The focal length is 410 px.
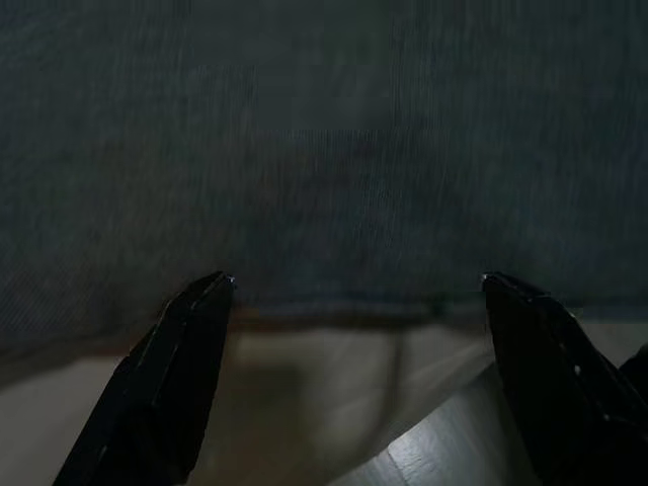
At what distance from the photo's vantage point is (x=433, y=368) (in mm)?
187

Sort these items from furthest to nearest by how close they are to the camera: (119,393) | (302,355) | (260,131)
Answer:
(302,355) → (260,131) → (119,393)

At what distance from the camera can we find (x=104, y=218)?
11.2 cm

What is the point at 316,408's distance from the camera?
0.600 feet

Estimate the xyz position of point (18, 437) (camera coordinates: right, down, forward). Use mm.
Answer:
(-119, 78, 159)

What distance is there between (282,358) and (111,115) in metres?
0.112

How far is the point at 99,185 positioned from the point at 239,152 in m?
0.039

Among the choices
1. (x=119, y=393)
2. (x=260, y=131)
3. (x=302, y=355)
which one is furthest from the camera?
(x=302, y=355)

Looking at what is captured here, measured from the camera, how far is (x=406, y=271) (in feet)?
0.452

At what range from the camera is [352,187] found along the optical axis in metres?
0.119

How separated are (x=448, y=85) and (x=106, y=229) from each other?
0.333 ft

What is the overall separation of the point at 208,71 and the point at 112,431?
0.092 m

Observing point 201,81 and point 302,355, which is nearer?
point 201,81

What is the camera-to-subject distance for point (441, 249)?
129 millimetres

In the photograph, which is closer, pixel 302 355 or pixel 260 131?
pixel 260 131

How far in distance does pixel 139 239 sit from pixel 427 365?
133mm

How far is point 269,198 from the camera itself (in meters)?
0.116

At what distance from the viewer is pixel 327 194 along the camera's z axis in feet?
0.392

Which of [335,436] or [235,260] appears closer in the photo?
[235,260]

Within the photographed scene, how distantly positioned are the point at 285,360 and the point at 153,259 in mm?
82

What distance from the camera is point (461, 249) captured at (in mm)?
128

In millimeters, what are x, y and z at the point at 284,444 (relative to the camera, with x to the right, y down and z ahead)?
(-19, 93, 184)

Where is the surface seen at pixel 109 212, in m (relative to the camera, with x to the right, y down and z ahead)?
(-0.059, -0.007, 0.112)
